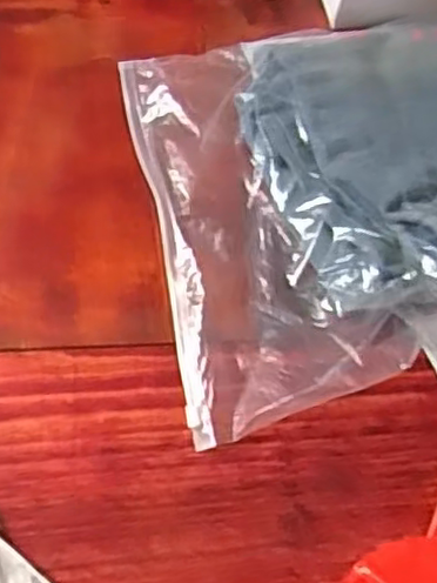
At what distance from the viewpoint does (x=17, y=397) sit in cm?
44.6

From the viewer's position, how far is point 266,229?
0.506m

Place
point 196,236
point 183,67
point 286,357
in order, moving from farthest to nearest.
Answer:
point 183,67, point 196,236, point 286,357

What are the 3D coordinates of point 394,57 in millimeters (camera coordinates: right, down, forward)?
(134, -179, 580)

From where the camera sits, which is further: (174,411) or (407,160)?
(407,160)

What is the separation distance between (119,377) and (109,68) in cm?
25.5

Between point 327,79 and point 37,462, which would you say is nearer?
point 37,462

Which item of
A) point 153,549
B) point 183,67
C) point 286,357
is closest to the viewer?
point 153,549

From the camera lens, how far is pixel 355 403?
462 millimetres

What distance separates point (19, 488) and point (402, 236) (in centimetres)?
26.8

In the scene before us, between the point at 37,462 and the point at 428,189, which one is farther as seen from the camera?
the point at 428,189

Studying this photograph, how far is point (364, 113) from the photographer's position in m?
0.543

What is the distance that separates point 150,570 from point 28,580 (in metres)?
0.062

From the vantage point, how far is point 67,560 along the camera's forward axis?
410mm

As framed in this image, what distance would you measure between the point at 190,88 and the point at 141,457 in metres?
0.272

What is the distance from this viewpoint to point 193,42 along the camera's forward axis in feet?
1.946

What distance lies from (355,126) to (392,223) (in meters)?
0.087

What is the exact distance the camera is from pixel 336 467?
17.57 inches

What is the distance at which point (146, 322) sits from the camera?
47.8 centimetres

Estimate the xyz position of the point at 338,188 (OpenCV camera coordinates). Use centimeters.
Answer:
(7.9, -6.8, 50.9)

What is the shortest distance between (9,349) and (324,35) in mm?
338

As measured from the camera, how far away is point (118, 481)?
0.430 metres

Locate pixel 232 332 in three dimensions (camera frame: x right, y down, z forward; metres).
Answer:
(0.008, 0.024, 0.477)
